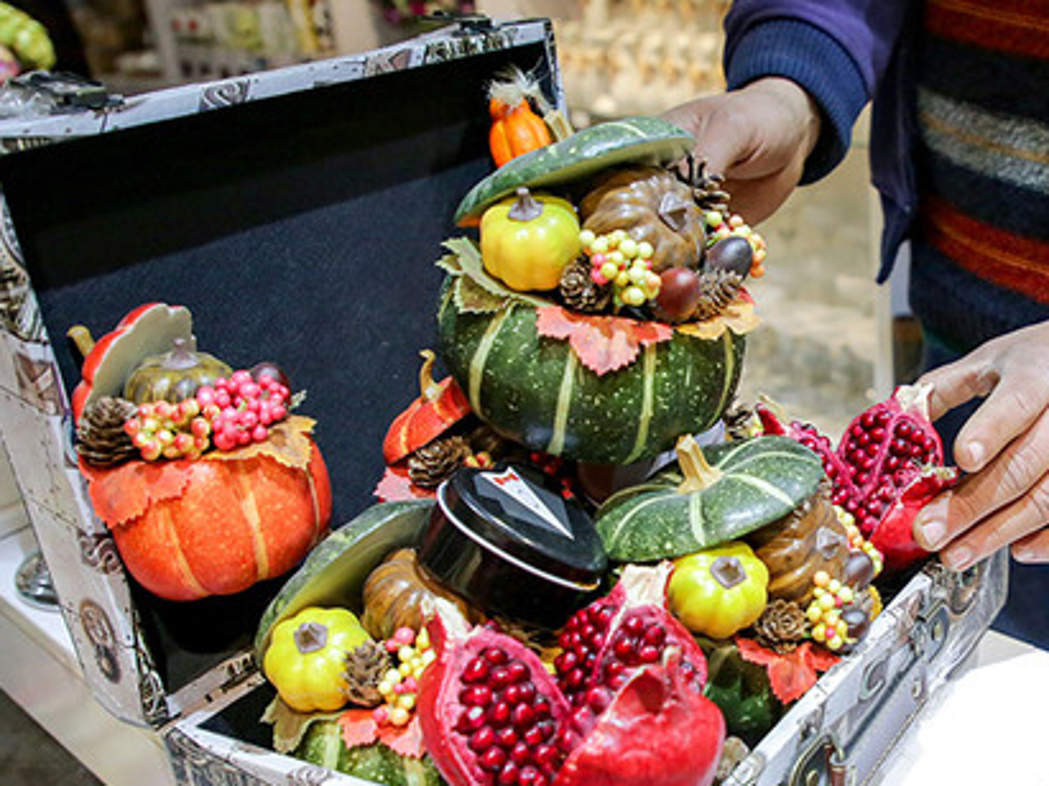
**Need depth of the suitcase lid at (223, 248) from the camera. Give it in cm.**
107.2

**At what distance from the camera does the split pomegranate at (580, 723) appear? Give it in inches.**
33.0

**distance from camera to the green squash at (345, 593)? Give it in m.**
0.991

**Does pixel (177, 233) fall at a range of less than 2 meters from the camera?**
yep

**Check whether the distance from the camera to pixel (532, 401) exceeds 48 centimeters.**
yep

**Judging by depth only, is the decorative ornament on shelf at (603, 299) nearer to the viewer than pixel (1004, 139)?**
yep

